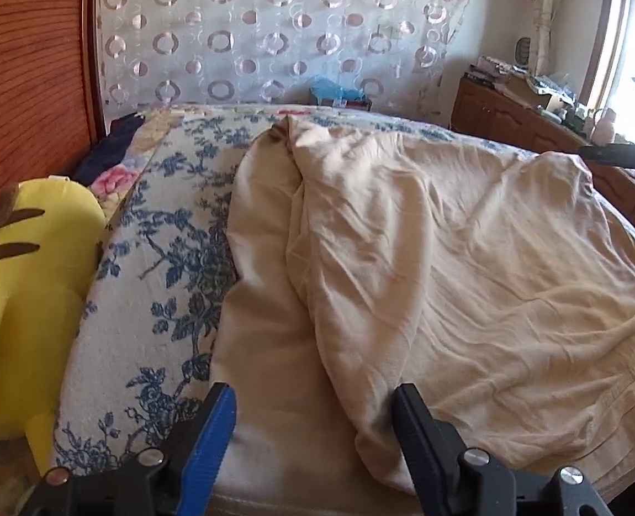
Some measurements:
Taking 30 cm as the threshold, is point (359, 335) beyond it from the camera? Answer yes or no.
No.

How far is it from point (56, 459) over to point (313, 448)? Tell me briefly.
10.7 cm

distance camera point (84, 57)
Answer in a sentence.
It's 77.4 cm away.

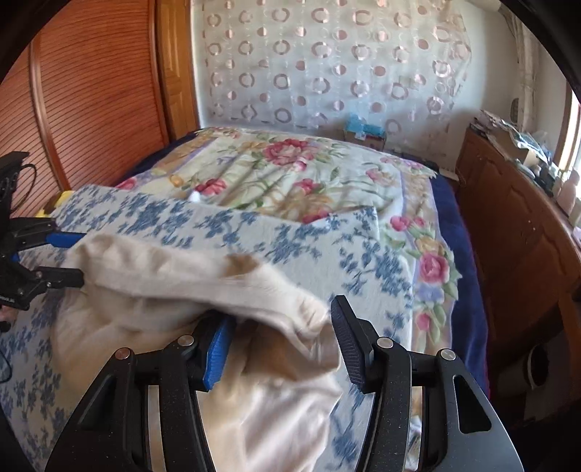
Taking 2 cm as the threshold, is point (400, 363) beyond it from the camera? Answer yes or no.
Yes.

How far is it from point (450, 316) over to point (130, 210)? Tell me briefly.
69.8 cm

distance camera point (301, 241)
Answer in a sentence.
It's 22.7 cm away.

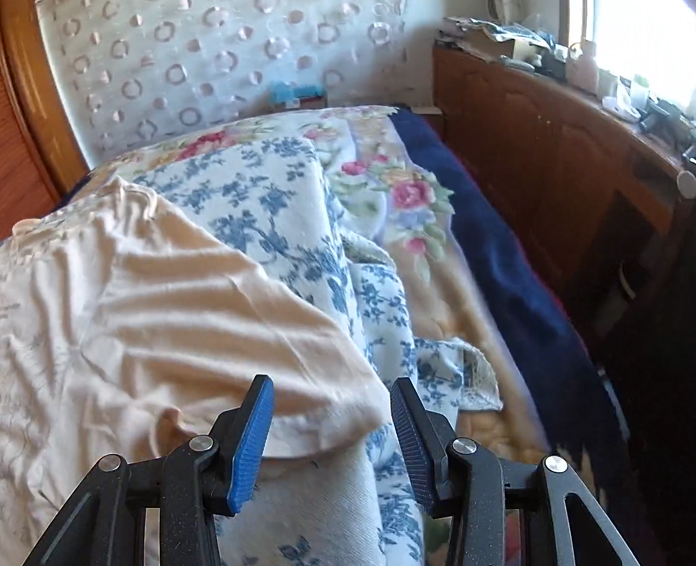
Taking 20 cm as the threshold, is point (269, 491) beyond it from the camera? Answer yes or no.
No.

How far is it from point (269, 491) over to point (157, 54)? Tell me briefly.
218.1 cm

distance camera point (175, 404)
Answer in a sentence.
It's 12.6 cm away.

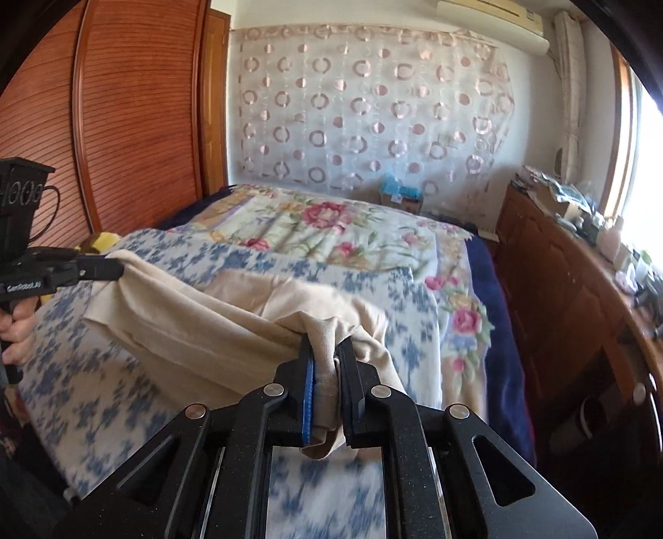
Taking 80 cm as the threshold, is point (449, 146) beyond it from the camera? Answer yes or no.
Yes.

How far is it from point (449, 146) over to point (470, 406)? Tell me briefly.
175.3 cm

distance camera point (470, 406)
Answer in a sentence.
It's 45.6 cm away.

